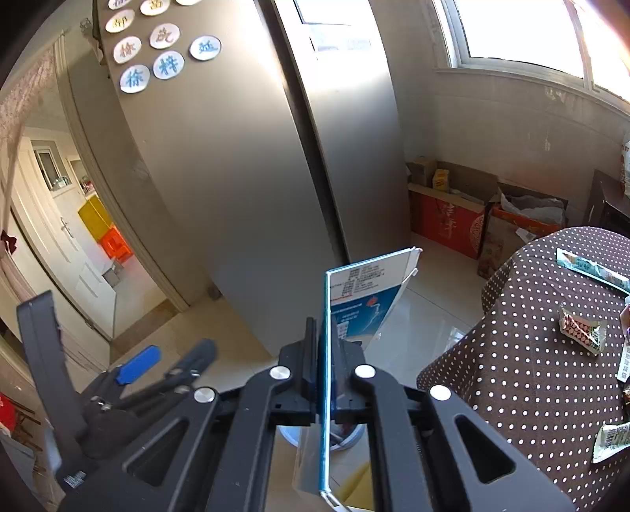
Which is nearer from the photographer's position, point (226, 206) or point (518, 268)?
point (518, 268)

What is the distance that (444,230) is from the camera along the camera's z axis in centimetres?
117.7

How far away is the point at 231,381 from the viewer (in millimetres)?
948

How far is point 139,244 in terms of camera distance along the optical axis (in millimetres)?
1093

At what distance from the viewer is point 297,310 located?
0.93m

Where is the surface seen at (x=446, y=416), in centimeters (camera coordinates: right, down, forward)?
(3.8, 4.4, 5.3)

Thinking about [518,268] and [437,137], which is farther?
[437,137]

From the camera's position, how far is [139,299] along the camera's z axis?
5.622 ft

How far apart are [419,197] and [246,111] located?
3.209 ft

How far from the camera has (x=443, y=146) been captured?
109.6 cm

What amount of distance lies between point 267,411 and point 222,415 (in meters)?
0.02

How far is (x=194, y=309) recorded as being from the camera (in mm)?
1395

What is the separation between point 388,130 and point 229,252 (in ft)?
2.46

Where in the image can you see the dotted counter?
(532,355)

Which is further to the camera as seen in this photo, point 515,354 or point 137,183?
point 137,183

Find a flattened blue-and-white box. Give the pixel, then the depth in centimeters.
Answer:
[366,292], 14.2 centimeters

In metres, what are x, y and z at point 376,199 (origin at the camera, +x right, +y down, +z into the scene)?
(0.245, -0.262, 0.942)

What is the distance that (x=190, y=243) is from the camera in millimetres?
583

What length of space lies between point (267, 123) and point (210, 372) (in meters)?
1.07
